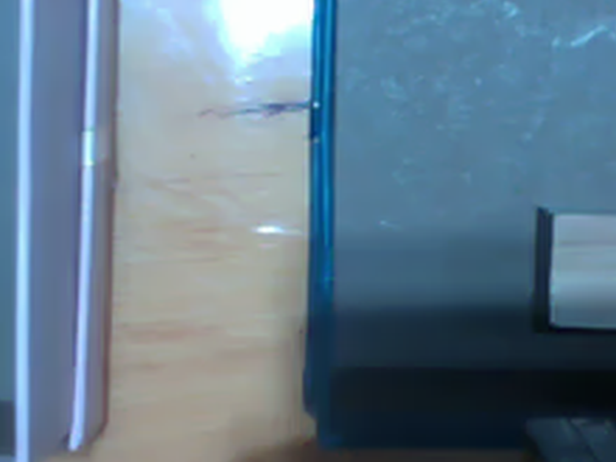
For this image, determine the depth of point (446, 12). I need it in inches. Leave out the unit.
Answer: 13
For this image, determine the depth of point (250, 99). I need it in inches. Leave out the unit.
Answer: 13
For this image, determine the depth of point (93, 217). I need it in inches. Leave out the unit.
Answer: 13
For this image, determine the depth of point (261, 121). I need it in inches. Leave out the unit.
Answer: 13
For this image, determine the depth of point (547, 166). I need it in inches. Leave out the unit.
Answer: 13
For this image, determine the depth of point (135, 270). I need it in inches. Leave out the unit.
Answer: 13
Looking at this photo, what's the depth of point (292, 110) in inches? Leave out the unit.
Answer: 13
